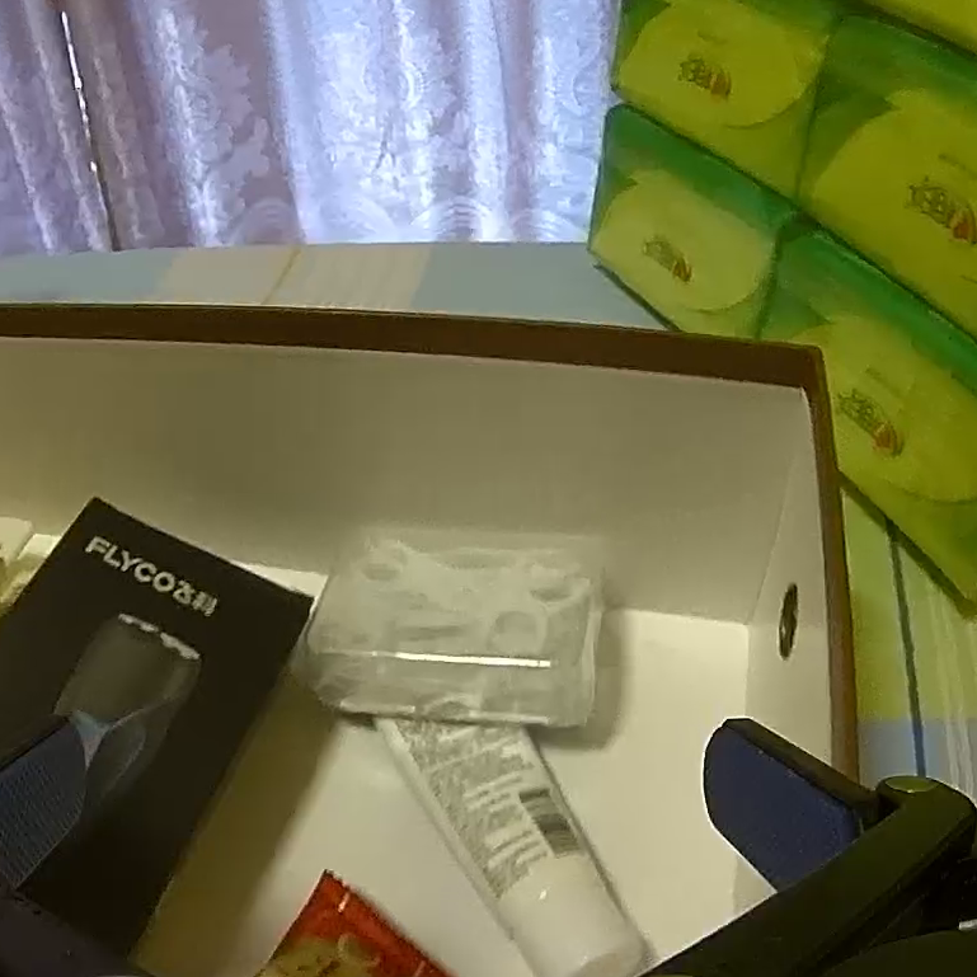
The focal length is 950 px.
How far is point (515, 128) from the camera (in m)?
1.267
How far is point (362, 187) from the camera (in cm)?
140.0
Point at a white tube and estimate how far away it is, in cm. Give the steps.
Pixel: (485, 785)
Endpoints: (466, 872), (569, 813)
Span in pixels = √((569 − 466)² + (872 − 813)²) = 119 px
Physical span ≈ 3.3 cm
Distance from the camera = focal length × physical span ÷ span in pixels = 950 × 3.3 ÷ 119 = 26.3 cm
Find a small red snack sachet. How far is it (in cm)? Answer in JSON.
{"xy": [337, 945], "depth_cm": 23.3}
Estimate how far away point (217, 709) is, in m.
0.263
